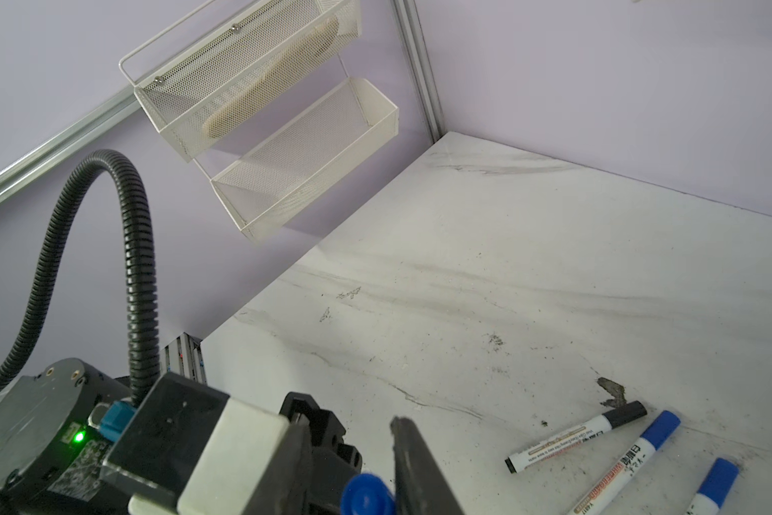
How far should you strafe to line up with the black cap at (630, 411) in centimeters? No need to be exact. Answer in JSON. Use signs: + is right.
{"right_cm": 27}
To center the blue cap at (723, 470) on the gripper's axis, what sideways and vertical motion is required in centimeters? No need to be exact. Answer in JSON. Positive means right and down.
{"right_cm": 31, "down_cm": 19}
